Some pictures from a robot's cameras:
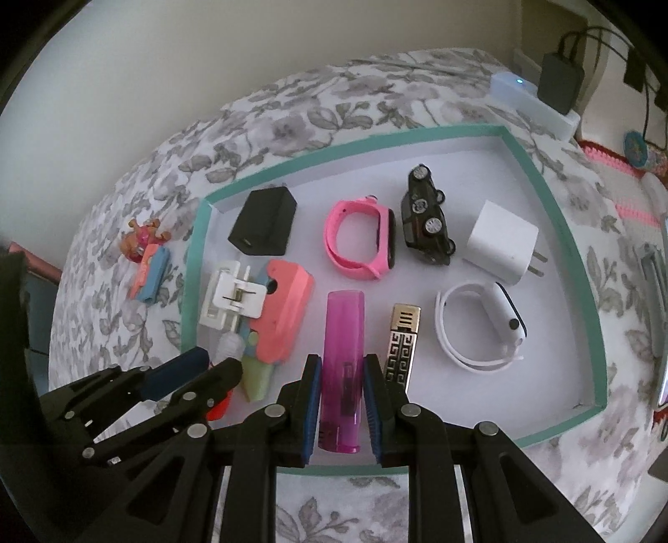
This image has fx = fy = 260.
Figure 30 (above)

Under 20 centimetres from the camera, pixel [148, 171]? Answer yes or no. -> no
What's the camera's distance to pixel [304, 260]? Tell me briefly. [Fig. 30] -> The camera is 19.3 centimetres from pixel [304, 260].
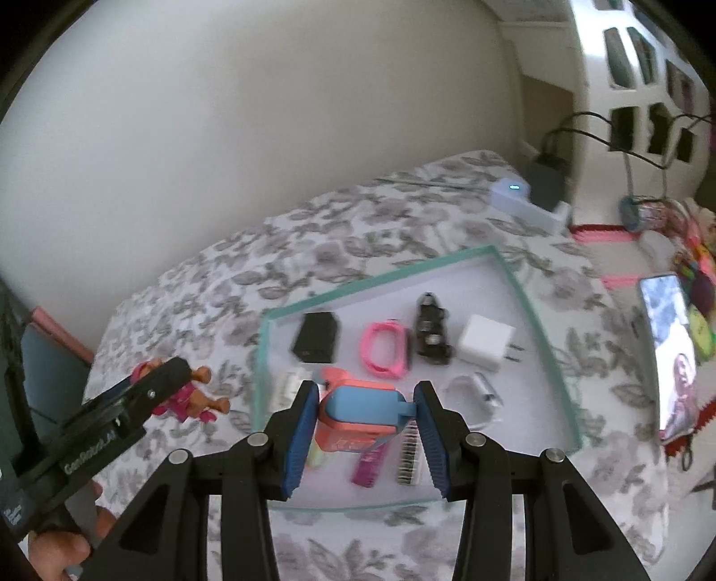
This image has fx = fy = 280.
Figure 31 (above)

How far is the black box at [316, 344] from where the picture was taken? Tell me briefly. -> It's about 28.2 centimetres away.
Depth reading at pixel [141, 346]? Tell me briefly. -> Maybe 48.6 centimetres.
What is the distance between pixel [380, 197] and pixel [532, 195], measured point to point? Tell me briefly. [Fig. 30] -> 12.7 centimetres or so.
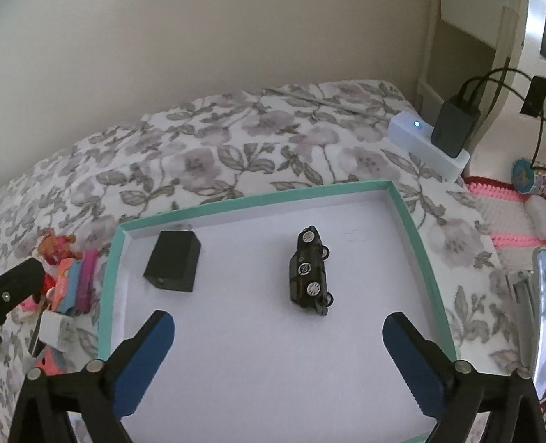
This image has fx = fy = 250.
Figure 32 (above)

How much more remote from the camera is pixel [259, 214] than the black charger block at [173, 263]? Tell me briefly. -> Around 4.5 centimetres, I think.
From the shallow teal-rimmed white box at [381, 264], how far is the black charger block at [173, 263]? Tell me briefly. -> Close to 18.4 centimetres.
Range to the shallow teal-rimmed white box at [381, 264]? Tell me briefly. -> About 21.1 centimetres.
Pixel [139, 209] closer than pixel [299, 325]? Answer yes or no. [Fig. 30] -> no
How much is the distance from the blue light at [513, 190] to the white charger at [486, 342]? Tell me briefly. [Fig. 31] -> ~23.9 centimetres
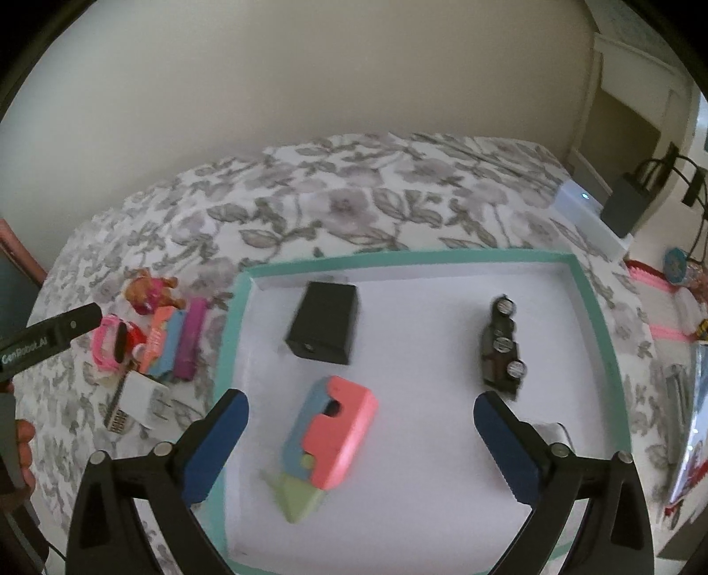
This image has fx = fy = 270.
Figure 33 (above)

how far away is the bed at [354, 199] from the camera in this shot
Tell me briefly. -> I'd say 26.8 centimetres.
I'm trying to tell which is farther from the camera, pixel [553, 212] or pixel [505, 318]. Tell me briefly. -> Pixel [553, 212] is the farther one.
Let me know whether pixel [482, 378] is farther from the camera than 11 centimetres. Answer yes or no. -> yes
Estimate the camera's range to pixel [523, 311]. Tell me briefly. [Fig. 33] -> Roughly 19.4 centimetres from the viewpoint.
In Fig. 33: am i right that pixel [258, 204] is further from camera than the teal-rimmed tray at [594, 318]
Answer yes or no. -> yes
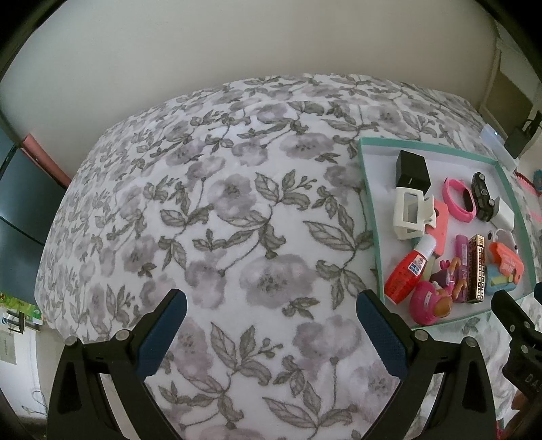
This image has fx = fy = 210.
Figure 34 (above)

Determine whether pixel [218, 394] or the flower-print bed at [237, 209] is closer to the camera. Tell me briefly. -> The closer one is pixel [218, 394].
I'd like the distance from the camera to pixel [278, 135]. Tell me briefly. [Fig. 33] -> The depth is 39.5 centimetres.
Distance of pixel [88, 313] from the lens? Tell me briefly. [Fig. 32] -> Maybe 21.6 centimetres.
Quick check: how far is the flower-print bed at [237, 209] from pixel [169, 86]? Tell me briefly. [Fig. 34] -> approx 53.7 centimetres
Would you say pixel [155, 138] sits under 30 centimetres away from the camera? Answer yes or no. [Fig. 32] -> no
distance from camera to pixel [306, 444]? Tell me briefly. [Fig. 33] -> That's 14.6 centimetres.
